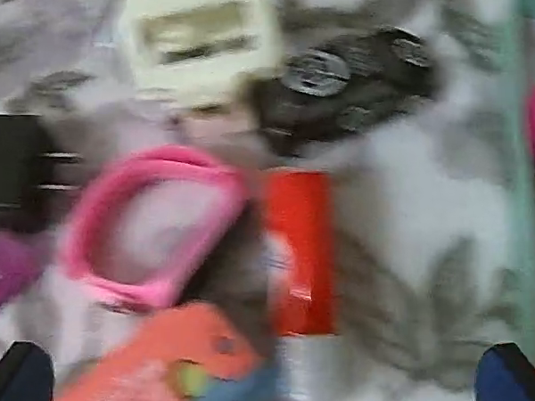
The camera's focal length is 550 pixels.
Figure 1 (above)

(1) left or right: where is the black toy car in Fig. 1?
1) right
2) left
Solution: 1
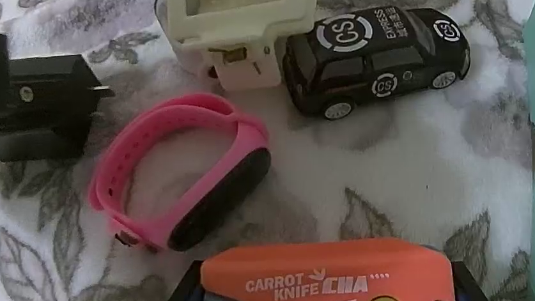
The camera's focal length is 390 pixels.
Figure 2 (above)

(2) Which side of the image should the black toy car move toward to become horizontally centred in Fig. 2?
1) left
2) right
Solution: 1
